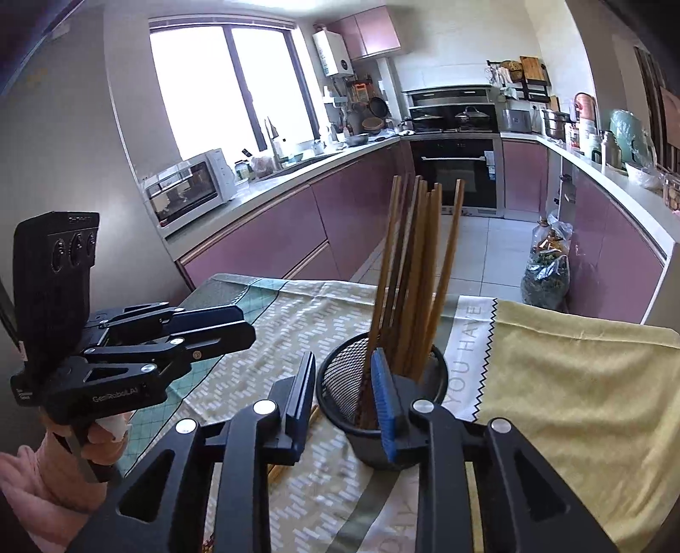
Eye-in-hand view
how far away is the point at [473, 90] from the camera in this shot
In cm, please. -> 164 cm
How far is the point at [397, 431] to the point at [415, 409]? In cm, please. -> 1 cm
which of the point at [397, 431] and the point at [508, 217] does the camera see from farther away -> The point at [508, 217]
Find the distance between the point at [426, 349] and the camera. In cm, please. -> 16 cm
